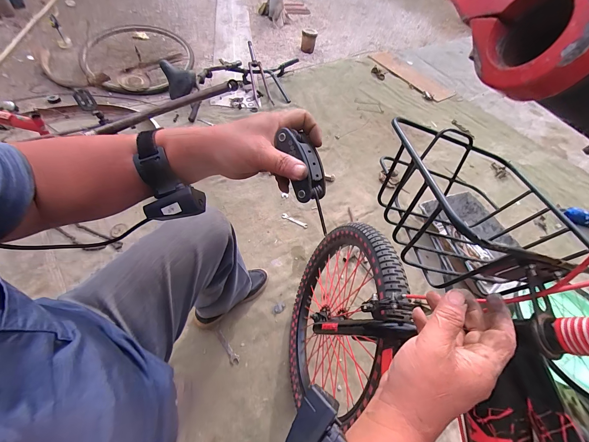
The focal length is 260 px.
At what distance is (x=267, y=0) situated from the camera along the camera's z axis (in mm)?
1904

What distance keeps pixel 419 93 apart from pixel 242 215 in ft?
4.91

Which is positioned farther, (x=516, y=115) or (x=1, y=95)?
(x=516, y=115)

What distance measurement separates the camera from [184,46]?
177.1 cm

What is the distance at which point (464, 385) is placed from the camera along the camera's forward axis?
20.8 centimetres

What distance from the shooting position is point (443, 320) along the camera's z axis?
23.0 centimetres

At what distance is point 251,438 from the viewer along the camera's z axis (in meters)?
0.70

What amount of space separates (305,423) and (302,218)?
0.94 meters

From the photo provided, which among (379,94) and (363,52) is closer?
(379,94)

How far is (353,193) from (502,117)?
53.34 inches

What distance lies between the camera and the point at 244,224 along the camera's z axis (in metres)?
1.07

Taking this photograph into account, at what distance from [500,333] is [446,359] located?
67 mm

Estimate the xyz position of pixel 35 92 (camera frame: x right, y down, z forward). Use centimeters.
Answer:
(-135.0, -66.8, 137.1)

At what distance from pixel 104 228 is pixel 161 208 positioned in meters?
0.82

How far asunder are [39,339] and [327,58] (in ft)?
6.99

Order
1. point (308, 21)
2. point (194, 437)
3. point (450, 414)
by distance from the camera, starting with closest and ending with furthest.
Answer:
point (450, 414) → point (194, 437) → point (308, 21)

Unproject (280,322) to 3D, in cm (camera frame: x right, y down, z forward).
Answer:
(-4.8, 33.7, 87.1)

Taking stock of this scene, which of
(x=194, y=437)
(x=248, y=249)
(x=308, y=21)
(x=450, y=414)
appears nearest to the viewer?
(x=450, y=414)

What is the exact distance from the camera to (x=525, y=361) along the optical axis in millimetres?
281

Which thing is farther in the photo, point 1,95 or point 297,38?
point 297,38

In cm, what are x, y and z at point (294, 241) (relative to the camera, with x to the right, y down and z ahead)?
(-0.2, 8.4, 106.2)

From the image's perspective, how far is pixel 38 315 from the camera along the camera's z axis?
223 millimetres

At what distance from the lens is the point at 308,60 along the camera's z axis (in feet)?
6.16
